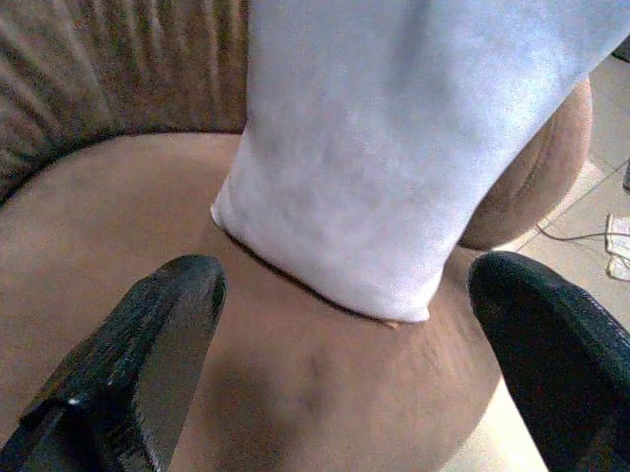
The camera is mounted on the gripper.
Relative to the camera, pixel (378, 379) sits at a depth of seventeen inches.
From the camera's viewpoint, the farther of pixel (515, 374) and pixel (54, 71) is pixel (54, 71).
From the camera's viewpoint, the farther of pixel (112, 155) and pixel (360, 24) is pixel (112, 155).
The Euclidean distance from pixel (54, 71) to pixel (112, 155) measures five inches.
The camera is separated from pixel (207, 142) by twenty-four inches.
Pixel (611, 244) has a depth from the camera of fifty-two inches.
